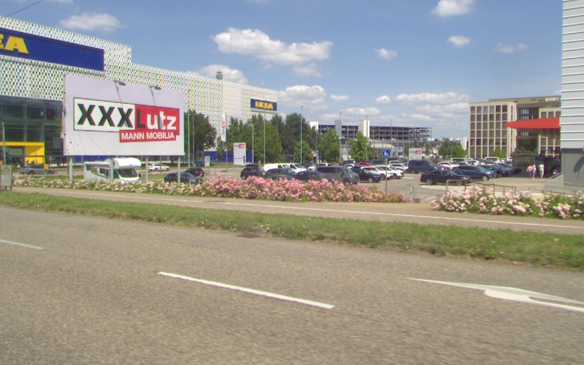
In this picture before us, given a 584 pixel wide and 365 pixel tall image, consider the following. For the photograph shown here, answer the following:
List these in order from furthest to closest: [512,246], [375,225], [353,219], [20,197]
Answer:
1. [20,197]
2. [353,219]
3. [375,225]
4. [512,246]

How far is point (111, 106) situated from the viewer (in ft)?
86.3

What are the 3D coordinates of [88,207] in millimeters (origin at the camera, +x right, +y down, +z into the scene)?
(-6158, 725, 13822)

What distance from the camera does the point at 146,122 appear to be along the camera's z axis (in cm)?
2830

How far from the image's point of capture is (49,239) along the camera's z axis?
9.08m

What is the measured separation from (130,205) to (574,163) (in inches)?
1905

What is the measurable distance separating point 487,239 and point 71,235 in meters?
8.27

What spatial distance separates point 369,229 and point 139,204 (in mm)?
8169

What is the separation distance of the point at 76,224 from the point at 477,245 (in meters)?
9.31

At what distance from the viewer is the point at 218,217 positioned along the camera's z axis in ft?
36.1

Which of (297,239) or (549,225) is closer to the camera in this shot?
(297,239)

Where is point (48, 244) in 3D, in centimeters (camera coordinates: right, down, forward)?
(-455, 110, 861)

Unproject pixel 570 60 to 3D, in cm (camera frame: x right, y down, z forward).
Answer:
(2994, -1263, 4609)

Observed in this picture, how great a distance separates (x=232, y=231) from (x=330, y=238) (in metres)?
2.48

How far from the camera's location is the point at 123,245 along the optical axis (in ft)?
27.6

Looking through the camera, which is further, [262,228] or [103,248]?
[262,228]

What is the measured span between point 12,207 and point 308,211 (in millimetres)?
10107

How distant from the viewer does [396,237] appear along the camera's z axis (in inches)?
325

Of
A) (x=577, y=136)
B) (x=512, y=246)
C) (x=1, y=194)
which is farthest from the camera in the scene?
(x=577, y=136)

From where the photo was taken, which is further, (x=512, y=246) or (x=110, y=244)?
(x=110, y=244)

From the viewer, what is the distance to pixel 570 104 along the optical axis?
4636 cm

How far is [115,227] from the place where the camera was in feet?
35.4

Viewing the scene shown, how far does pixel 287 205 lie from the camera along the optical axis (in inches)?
560
